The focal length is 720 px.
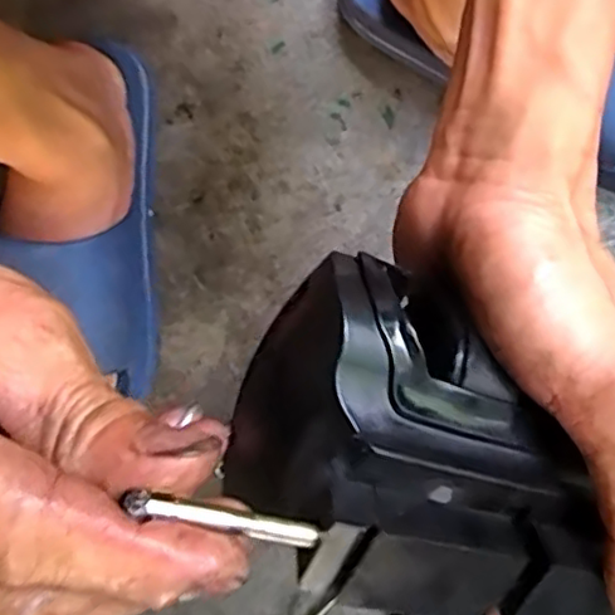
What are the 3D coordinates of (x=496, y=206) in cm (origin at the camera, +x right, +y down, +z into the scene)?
(5.3, -2.9, 19.6)

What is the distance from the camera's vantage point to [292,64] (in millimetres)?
519

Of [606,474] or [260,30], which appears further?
[260,30]

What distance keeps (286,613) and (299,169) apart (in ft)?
0.987

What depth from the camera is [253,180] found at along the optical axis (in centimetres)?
52.4

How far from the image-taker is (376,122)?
0.507 metres

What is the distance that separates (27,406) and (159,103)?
40.0cm

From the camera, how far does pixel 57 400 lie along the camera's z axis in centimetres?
17.8

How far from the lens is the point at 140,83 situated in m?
0.515

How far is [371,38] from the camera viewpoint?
498 mm

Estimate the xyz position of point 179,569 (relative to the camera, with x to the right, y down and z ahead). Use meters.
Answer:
(-0.026, 0.052, 0.165)

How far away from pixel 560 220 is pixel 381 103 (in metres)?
0.340

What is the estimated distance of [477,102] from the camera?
0.208 meters

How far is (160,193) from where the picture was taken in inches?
20.86

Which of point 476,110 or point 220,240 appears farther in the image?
point 220,240

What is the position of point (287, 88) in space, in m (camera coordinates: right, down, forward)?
(-0.015, -0.164, 0.520)

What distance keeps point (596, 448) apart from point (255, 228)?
0.373 metres

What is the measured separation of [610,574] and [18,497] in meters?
0.134

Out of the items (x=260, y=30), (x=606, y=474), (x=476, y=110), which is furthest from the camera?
(x=260, y=30)

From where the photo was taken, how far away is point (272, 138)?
521mm

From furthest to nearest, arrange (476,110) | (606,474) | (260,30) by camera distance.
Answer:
(260,30) → (476,110) → (606,474)

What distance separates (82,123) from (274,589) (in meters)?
0.332
